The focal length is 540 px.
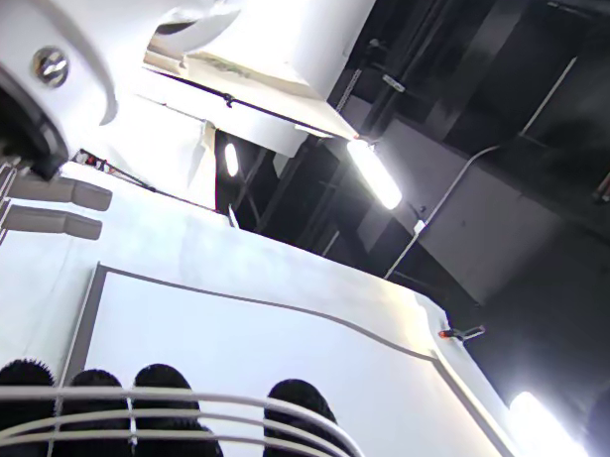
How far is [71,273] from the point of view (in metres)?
0.982

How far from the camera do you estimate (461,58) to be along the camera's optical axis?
4.298m

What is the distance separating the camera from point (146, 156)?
4.270 metres

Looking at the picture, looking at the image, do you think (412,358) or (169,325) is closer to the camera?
(169,325)

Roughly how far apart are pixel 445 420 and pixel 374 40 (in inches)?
181.79

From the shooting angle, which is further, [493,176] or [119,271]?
[493,176]

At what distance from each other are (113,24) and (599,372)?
290.3 cm

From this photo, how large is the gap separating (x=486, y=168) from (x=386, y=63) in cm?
189.0

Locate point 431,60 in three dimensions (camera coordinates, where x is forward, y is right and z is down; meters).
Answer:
(4.646, 0.965, -1.337)

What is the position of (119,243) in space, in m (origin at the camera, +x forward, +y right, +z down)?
(1.163, -0.416, 0.034)

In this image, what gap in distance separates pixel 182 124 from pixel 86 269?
157.75 inches

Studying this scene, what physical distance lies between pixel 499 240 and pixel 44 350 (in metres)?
2.988

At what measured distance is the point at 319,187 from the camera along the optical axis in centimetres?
522.1

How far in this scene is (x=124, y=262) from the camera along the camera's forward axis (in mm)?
1106

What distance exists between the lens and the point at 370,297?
1485 millimetres

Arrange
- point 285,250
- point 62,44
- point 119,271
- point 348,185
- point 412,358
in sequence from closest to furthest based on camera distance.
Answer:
point 62,44, point 119,271, point 412,358, point 285,250, point 348,185

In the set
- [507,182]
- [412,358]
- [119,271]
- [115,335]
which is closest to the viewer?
[115,335]

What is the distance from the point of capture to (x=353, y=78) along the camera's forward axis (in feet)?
17.553

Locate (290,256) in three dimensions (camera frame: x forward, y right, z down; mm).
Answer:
(1494, -47, 75)

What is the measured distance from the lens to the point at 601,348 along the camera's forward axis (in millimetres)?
2690

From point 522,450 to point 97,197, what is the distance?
1.037 metres

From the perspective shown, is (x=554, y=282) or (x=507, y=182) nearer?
(x=554, y=282)

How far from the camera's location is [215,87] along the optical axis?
6.958ft
